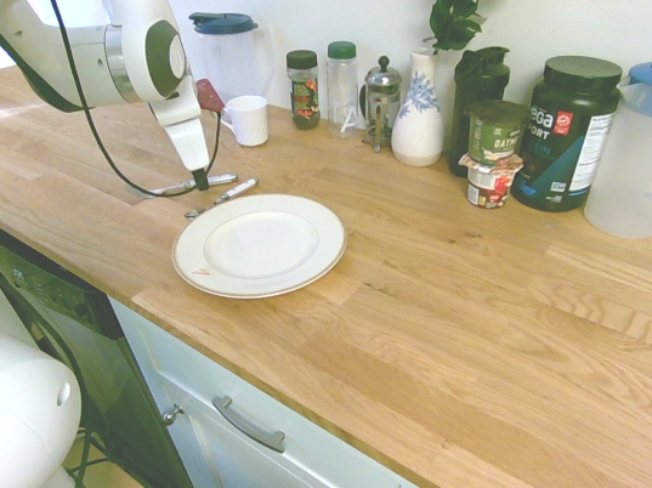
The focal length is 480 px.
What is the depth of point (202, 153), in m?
0.724
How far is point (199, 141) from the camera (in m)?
0.711
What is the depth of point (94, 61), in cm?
56.7
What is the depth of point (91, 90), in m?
0.586
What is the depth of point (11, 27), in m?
0.486
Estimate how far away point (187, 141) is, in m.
0.703
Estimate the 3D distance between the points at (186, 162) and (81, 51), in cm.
19.8
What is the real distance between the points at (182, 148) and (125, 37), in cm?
17.3
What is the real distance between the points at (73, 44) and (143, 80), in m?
0.085
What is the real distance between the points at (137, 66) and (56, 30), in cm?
10.5
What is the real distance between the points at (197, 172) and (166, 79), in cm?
22.7
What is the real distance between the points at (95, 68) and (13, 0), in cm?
12.9
